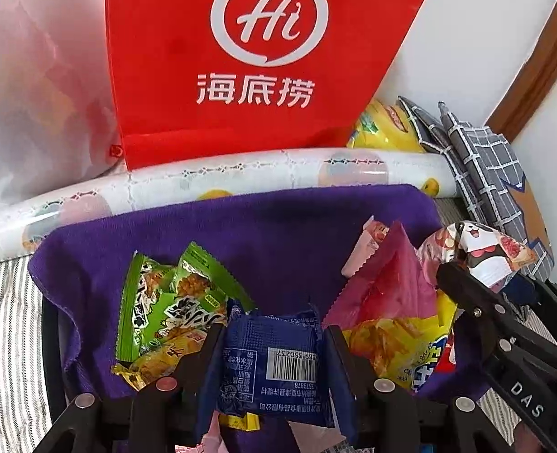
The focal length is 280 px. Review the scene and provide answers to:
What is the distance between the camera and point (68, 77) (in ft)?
0.530

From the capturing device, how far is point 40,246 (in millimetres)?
138

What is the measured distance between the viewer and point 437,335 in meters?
0.123

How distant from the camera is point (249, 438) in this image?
13.1cm

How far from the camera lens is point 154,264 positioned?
0.544 ft

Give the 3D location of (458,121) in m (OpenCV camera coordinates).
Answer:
(0.233, -0.145, 0.291)

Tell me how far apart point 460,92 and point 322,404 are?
0.558m

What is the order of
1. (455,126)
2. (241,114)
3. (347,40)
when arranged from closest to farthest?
(347,40) < (241,114) < (455,126)

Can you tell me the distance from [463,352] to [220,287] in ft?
0.704

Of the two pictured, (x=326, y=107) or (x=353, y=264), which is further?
(x=326, y=107)

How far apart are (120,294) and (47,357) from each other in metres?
0.071

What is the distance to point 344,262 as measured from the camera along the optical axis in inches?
8.81

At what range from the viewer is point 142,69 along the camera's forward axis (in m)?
0.160

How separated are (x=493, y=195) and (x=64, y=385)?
431mm

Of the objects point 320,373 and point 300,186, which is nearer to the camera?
point 320,373

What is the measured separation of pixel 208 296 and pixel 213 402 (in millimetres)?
74

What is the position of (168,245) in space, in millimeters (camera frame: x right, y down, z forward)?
(-79, 13, 190)

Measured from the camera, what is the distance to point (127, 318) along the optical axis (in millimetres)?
143

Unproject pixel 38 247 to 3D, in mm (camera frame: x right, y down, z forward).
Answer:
(-163, 8, 137)

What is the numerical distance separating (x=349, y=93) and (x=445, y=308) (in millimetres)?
193

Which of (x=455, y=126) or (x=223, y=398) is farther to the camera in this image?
(x=455, y=126)

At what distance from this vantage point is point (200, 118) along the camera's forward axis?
0.700 ft

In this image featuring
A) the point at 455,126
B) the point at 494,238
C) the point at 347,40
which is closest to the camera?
the point at 494,238
